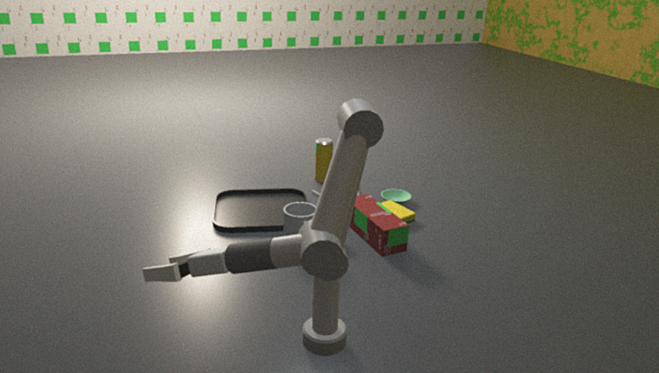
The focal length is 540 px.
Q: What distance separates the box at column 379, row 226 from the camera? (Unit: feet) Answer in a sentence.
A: The camera's distance to the box at column 379, row 226 comes out to 4.2 feet.
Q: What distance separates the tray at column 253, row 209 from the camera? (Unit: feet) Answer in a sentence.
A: The camera's distance to the tray at column 253, row 209 comes out to 4.9 feet.
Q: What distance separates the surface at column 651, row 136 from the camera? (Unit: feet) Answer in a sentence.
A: The camera's distance to the surface at column 651, row 136 comes out to 7.4 feet.
